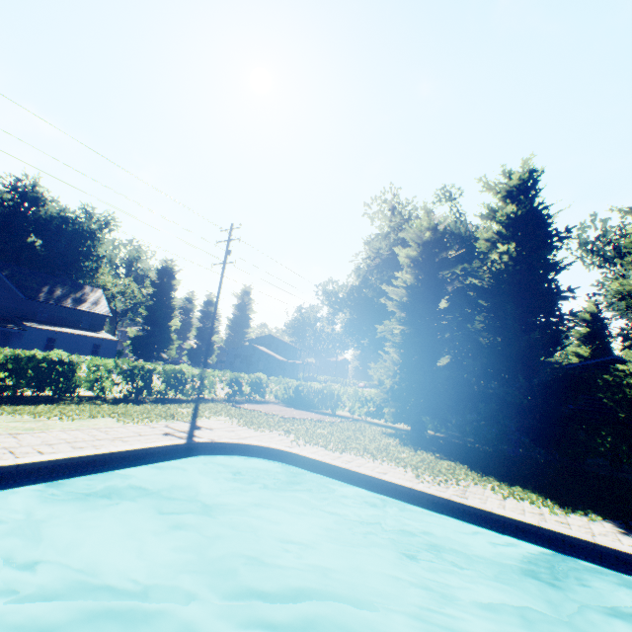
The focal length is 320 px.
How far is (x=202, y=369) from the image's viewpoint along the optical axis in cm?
1875

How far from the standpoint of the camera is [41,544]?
20.3ft

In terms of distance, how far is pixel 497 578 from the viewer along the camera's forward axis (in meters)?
6.42

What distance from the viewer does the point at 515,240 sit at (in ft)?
48.2

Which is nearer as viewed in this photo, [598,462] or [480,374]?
[480,374]

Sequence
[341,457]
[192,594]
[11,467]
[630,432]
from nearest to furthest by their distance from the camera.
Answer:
[11,467], [192,594], [341,457], [630,432]

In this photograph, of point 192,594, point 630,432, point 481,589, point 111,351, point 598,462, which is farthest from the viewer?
point 111,351

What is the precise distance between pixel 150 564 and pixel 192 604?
6.12 feet

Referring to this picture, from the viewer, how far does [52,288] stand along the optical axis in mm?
43844

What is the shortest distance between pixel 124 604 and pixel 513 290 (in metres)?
16.5

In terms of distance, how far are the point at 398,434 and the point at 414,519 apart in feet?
26.1

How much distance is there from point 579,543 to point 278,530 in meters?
7.04

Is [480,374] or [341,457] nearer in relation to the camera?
[341,457]

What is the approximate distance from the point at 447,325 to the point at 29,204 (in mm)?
65112

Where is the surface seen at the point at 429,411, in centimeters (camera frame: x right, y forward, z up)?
(547, 1530, -461)

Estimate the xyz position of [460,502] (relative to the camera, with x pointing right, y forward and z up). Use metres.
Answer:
(3.20, 6.98, -4.11)

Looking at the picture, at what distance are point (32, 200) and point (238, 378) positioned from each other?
178ft

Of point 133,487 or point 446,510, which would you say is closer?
point 446,510

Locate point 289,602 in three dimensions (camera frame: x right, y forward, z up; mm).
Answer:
(-602, 7273, -6603)

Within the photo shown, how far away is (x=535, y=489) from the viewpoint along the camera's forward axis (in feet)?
28.7

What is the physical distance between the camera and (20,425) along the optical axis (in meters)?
8.47

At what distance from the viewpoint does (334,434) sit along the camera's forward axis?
1292 centimetres

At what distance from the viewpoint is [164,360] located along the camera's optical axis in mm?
43562
